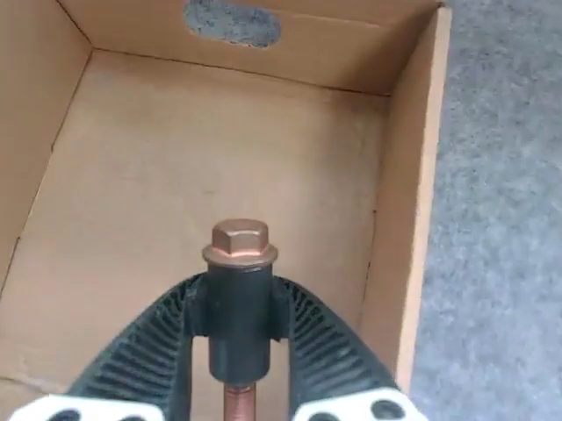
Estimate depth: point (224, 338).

About 10.9 cm

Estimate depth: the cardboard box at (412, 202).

About 13.9 cm

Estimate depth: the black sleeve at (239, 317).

About 10.7 cm

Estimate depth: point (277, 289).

About 11.4 cm

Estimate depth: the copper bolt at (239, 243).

About 10.5 cm

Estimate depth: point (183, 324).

About 9.9 cm

